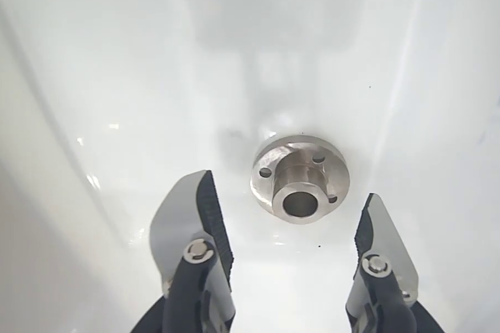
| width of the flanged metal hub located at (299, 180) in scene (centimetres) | 5 |
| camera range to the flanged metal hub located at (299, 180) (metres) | 0.13 |
